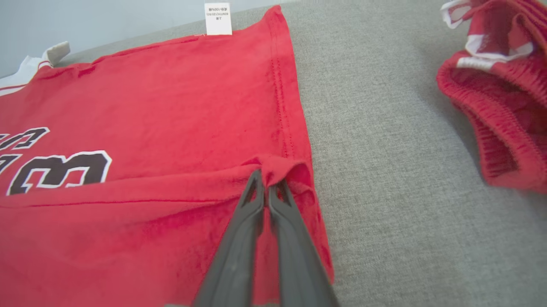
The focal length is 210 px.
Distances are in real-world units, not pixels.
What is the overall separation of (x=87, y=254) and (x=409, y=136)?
21.6 cm

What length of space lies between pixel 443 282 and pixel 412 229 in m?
0.028

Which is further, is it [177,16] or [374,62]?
[177,16]

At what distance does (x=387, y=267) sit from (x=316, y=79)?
5.55 inches

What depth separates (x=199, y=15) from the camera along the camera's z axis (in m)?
0.399

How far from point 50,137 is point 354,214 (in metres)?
0.255

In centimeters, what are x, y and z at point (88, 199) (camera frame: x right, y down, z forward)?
(-12.0, 1.9, 13.2)

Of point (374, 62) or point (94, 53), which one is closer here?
point (374, 62)

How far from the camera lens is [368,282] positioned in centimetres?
10.5

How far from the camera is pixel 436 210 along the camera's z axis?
11.5 centimetres

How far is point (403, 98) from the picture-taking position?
15.1 cm

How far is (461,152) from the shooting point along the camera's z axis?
12.8 cm

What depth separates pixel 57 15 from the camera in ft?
1.175

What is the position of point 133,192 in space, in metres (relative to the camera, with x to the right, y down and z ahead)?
(-0.088, 0.014, 0.131)

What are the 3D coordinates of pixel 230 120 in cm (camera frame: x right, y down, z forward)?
(-3.3, -3.7, 16.0)

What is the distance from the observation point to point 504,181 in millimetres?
108

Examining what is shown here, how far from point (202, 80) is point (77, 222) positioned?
0.141 meters

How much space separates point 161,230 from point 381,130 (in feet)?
0.506

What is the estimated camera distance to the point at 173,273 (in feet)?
0.377

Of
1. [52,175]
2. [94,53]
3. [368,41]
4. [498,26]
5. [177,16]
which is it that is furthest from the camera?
[177,16]

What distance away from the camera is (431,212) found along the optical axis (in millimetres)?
114

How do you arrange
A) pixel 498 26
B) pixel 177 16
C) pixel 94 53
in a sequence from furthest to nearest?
1. pixel 177 16
2. pixel 94 53
3. pixel 498 26
